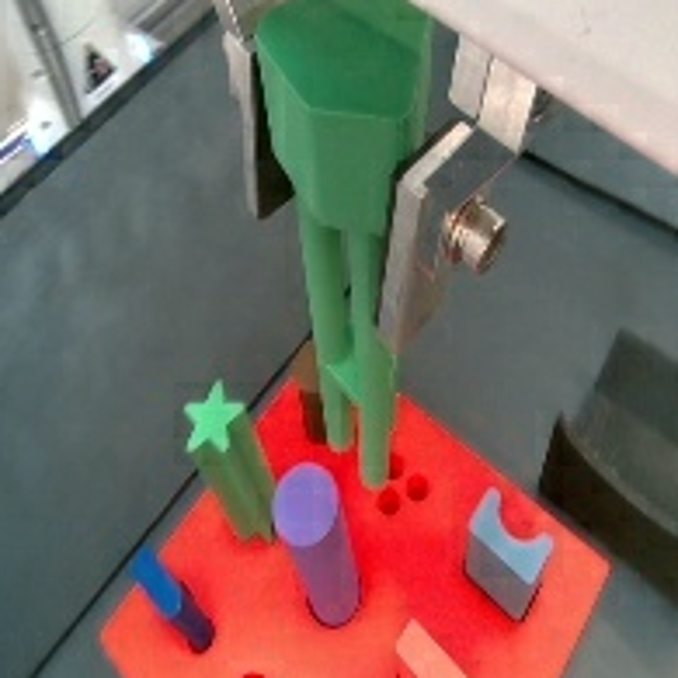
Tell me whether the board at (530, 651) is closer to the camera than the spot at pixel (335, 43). No.
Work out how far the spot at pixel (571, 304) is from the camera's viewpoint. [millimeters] 477
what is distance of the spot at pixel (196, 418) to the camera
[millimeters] 293
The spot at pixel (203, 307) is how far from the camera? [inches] 17.6
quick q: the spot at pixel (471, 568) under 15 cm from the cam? No.
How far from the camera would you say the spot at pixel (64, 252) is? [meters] 0.398
